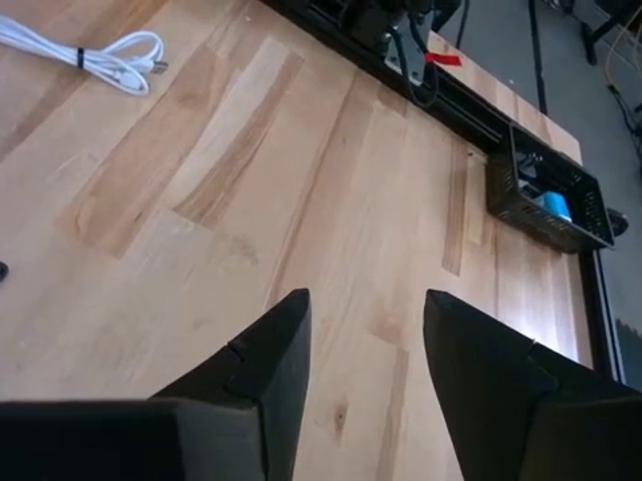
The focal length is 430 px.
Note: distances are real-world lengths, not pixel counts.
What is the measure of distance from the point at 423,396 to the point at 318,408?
0.09 meters

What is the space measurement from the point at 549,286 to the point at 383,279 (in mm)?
227

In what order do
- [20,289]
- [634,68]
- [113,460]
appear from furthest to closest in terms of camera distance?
1. [634,68]
2. [20,289]
3. [113,460]

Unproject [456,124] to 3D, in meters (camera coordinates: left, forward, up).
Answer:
(-0.163, 0.515, 0.138)

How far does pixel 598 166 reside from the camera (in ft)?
9.08

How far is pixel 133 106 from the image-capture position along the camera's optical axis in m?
0.33

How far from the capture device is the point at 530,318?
1.412 ft

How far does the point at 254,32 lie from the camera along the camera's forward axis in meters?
0.43

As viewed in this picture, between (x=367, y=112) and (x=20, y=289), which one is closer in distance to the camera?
(x=20, y=289)

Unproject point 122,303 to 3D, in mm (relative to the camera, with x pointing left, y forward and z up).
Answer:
(117, 261, -38)

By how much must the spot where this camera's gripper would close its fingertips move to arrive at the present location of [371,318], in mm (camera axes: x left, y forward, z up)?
(-25, 231, -43)

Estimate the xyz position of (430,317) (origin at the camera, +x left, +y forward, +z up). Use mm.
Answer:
(-25, 101, -18)

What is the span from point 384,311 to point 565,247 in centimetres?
28.4

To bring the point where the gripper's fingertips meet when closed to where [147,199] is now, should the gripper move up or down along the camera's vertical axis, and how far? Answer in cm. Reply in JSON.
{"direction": "up", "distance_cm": 4.5}

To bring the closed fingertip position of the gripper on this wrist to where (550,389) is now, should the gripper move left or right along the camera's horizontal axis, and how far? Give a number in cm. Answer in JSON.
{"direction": "right", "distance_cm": 1.8}

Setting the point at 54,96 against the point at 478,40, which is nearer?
the point at 54,96

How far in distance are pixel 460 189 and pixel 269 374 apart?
0.45 meters

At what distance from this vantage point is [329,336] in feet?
1.03

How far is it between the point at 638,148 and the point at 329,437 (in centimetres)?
395.7

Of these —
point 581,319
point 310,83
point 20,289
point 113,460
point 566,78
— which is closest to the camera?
point 113,460

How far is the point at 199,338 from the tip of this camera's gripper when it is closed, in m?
0.19

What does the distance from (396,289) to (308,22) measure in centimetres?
30.1

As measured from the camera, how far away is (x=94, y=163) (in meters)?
0.29

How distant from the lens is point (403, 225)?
1.327 feet

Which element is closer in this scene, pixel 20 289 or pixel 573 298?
pixel 20 289

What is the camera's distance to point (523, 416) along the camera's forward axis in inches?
2.47

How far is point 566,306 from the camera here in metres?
0.47
